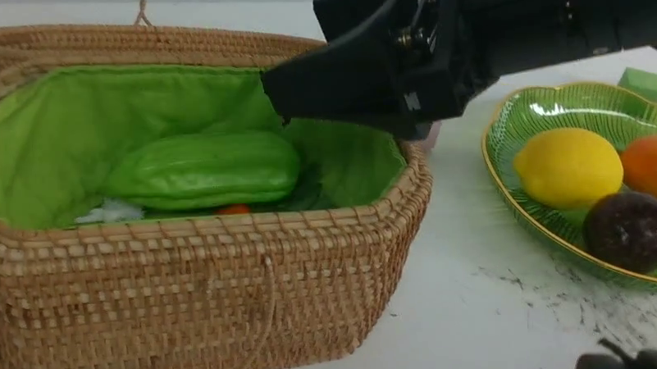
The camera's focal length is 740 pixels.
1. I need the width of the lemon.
~8 centimeters.
